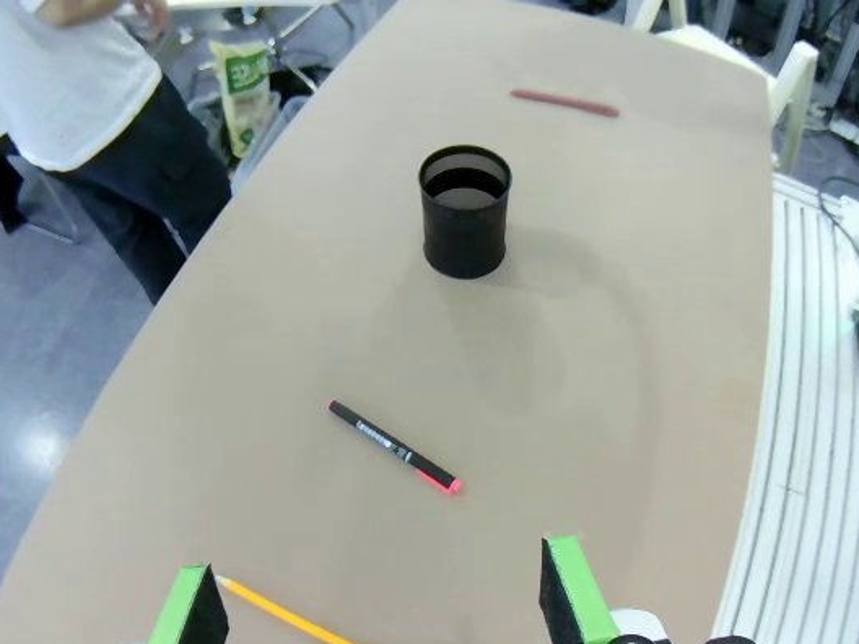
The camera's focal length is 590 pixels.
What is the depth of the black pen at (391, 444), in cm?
51.4
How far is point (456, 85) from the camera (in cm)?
69.4
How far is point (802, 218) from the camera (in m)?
0.700
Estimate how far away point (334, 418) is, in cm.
51.7
